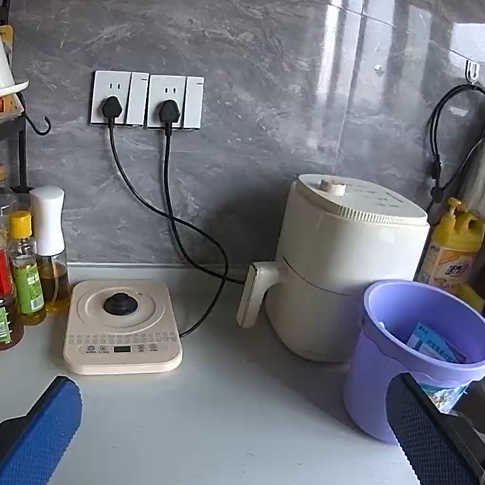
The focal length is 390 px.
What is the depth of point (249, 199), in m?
0.69
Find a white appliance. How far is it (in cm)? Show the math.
Position in the image: (122, 323)
Opposite edges: (67, 327), (177, 327)
Apparent size = 177 − 67 = 110 px
Actual size ≈ 17.0 cm
Depth = focal length × actual size / apparent size = 390 × 17.0 / 110 = 60.3 cm
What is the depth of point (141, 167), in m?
0.61
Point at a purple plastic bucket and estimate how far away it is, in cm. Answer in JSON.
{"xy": [393, 309], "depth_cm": 52.8}
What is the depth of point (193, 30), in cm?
51.9
